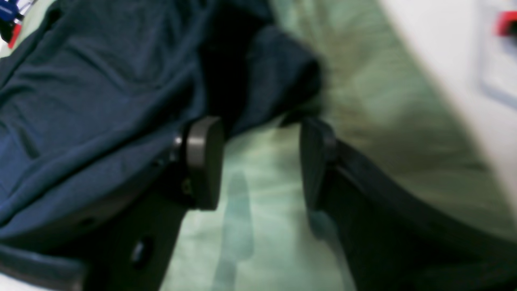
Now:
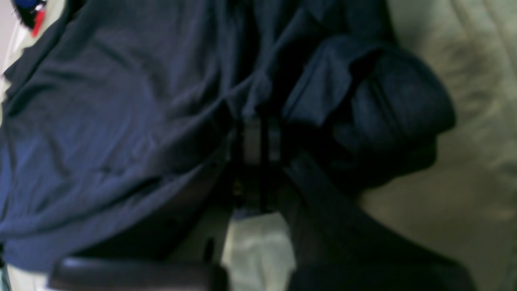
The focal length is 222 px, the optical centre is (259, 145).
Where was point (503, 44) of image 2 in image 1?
[323, 43]
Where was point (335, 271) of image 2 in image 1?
on the gripper
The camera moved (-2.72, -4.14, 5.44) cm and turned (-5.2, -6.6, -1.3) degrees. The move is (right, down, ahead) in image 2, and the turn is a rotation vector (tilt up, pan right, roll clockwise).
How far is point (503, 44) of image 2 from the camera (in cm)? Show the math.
Match in image 1: (323, 43)
Lens distortion: too large to triangulate
Depth ≈ 7.7 cm
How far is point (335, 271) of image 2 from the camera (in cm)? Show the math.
Match in image 1: it moves with the camera, so can't triangulate
Depth ≈ 3.9 cm
